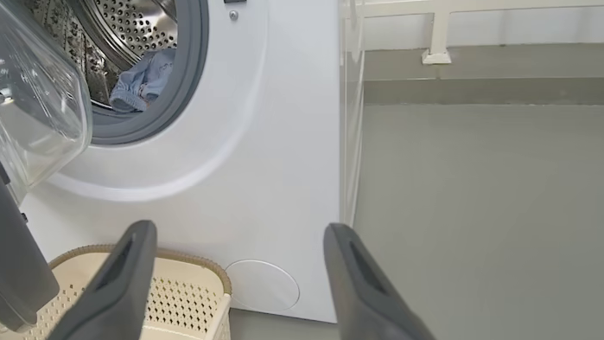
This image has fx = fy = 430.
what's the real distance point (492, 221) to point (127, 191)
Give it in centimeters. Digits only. 59.6
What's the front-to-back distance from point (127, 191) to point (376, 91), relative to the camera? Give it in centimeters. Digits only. 57.8
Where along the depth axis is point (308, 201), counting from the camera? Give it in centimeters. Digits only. 47.1
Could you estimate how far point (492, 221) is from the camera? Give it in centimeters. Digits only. 77.2
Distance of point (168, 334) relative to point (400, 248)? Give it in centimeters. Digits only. 38.6
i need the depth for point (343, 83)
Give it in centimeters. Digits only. 40.1
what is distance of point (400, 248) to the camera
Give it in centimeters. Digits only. 72.3
